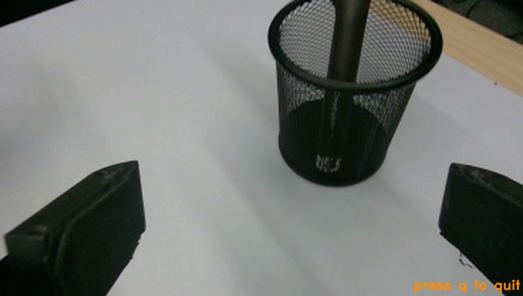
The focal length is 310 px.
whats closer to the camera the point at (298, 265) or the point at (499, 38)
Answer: point at (298, 265)
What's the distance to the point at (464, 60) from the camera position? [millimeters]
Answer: 312
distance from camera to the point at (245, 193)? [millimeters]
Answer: 223
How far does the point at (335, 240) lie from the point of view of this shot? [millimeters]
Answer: 198
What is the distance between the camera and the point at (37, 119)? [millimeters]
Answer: 285
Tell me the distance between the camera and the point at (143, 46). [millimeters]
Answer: 337
